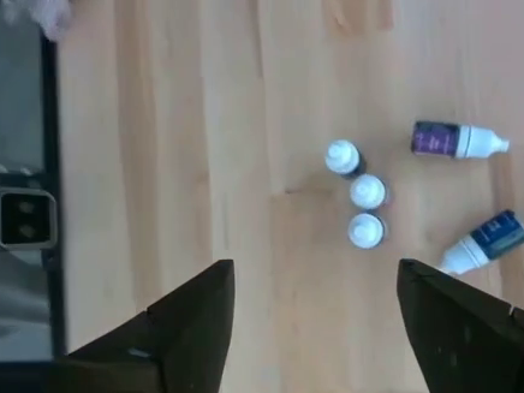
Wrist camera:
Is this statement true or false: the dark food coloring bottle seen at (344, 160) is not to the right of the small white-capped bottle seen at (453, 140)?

true

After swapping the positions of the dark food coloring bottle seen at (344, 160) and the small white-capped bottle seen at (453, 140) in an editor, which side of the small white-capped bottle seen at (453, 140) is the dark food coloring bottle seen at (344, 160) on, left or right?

right

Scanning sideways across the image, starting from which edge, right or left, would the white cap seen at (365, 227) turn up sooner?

right

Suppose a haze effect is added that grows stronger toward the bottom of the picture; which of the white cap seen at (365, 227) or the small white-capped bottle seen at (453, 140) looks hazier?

the white cap

